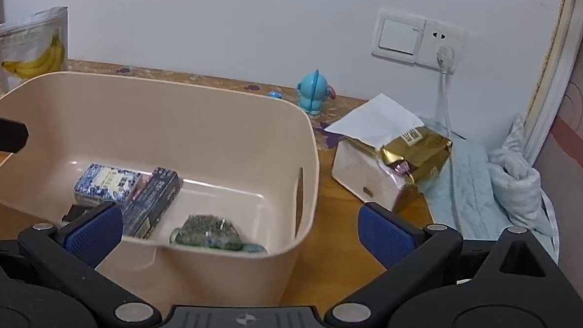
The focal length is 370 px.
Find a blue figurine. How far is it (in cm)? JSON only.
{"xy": [313, 92], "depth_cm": 57.6}
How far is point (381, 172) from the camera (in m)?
0.388
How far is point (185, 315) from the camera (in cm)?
5.6
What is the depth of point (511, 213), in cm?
46.8
